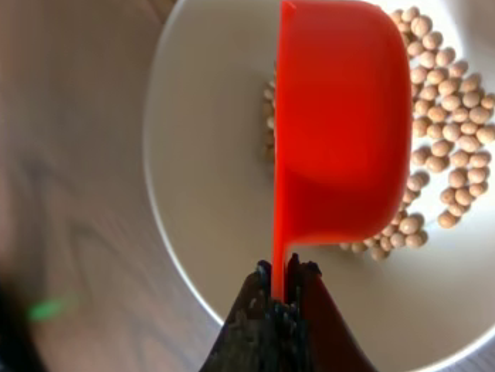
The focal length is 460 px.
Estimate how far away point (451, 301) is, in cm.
16.0
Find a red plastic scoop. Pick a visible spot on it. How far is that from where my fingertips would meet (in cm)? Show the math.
Where the fingertips would meet: at (268, 310), depth ≈ 9.5 cm
Red plastic scoop: at (345, 105), depth ≈ 9.2 cm
Forward = object depth - fingertip depth = 9.2 - 9.5 = -0.3 cm
Right of the fingertips ≈ 1.5 cm
Down from the fingertips ≈ -4.2 cm
Straight-line distance = √(forward² + right² + down²) = √((-0.3)² + 1.5² + (-4.2)²) = 4.5 cm
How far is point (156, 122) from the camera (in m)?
0.210
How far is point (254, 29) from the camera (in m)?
0.215
